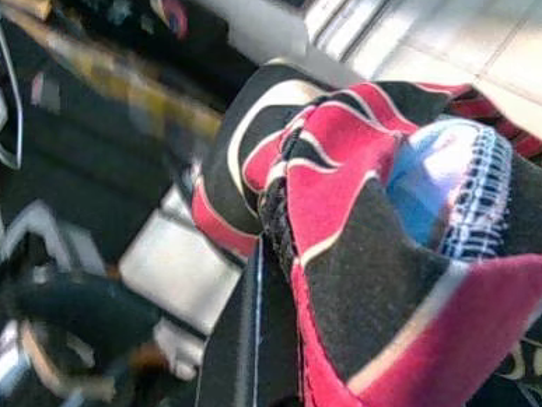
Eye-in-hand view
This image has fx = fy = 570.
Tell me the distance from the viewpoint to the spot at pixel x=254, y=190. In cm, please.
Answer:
~10.9cm.
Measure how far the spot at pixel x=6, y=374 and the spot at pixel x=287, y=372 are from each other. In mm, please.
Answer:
~734mm.
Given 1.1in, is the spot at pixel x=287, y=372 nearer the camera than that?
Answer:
No.
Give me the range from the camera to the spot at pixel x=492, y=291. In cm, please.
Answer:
~6.9cm.
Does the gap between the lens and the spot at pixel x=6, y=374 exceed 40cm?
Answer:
Yes.
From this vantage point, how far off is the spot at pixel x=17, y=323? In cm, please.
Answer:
~70.8cm.
